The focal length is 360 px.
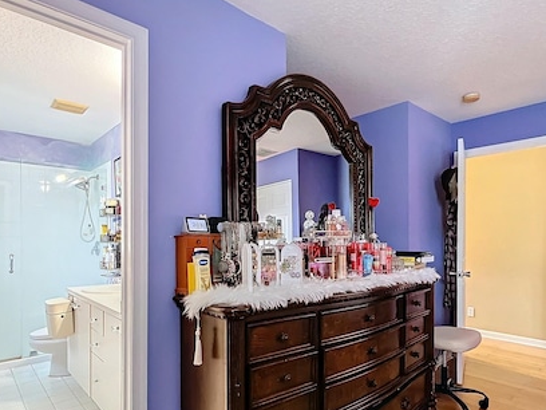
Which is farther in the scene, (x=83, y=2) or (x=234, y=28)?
(x=234, y=28)

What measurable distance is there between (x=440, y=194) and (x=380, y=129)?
3.01ft

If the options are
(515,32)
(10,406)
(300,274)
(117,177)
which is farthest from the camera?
(117,177)

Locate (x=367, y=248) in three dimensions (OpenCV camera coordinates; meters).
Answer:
(0.58, 0.27, 2.12)

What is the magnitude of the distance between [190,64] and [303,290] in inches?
47.1

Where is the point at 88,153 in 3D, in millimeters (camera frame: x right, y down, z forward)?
(-2155, -581, 4432)

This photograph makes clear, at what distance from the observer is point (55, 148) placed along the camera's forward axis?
169 inches

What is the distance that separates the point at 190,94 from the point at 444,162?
2.88 meters

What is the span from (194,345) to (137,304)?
0.30m

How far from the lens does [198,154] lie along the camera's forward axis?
5.88ft

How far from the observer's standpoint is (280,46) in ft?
7.26

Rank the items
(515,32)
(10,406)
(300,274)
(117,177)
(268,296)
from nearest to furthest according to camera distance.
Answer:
1. (268,296)
2. (300,274)
3. (515,32)
4. (10,406)
5. (117,177)

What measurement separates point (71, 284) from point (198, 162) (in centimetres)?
336

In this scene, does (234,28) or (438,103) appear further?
(438,103)

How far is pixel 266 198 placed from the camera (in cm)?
203

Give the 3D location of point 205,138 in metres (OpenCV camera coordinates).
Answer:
(-0.33, -0.32, 1.82)

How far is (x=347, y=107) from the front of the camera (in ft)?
11.1

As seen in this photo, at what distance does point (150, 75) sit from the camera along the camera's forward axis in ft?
5.49

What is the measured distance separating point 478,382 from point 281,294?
2.62 meters

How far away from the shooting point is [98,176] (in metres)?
4.18

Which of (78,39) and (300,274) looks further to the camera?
(78,39)

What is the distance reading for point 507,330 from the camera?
13.3ft

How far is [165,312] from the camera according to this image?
161cm
